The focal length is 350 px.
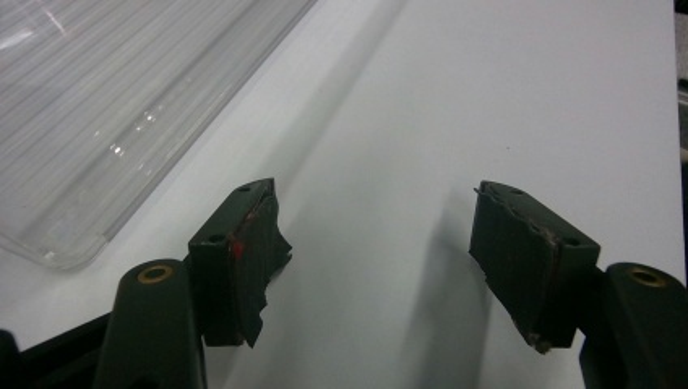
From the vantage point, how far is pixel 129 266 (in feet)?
0.341

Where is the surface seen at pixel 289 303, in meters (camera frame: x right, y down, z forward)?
(-0.015, 0.031, 0.099)

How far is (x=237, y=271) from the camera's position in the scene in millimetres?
66

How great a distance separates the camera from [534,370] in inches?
3.63

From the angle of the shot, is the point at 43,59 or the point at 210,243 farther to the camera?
the point at 43,59

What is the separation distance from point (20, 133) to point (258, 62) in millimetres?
91

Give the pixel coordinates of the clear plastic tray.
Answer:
(96, 112)

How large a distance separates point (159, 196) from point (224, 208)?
0.169 feet

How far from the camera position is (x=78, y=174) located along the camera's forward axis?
120mm

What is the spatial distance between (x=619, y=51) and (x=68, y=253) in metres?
0.228

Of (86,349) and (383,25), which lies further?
(383,25)

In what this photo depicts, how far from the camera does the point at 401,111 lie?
5.31 inches

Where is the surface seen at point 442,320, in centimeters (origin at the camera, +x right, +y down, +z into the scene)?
(2.7, 3.5, 9.8)

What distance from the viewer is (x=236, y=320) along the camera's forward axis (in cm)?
6.6

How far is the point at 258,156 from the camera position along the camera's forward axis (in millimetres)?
123

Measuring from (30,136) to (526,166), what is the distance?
179 millimetres

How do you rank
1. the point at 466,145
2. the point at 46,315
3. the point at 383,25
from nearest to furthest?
the point at 46,315 < the point at 466,145 < the point at 383,25

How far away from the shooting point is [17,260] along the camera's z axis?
0.105m
